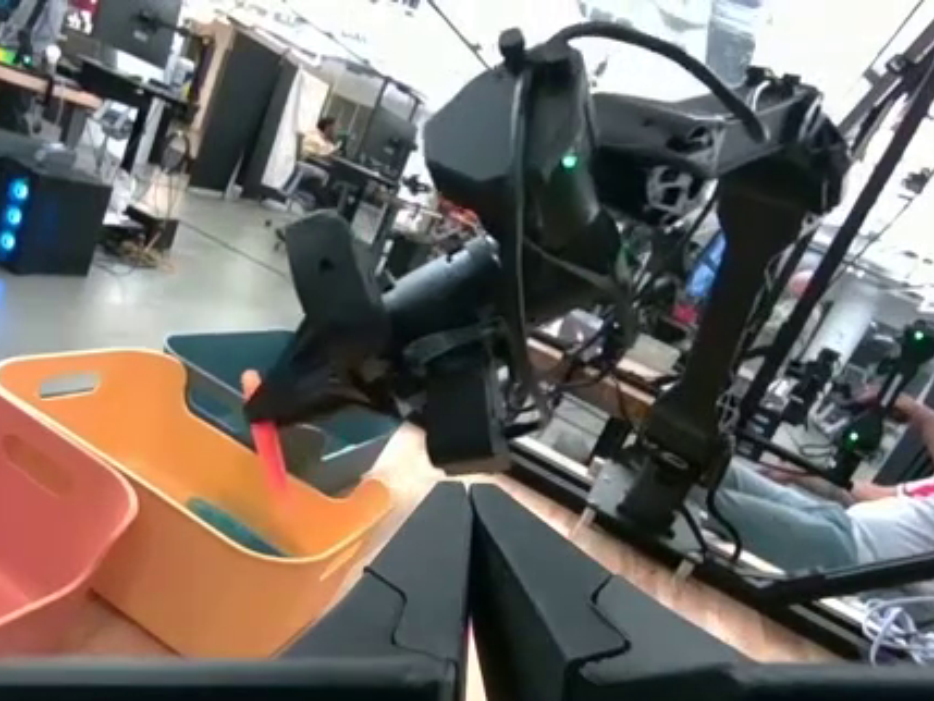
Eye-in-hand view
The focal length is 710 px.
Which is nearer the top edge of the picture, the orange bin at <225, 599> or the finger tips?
The finger tips are closer to the top edge than the orange bin at <225, 599>.

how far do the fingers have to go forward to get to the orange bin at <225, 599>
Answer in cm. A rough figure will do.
Around 17 cm forward.

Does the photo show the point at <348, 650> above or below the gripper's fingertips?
In the photo, the point at <348, 650> is below the gripper's fingertips.

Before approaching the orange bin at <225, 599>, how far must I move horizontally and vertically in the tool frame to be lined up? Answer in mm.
Move the gripper 93 mm to the left and 135 mm down.

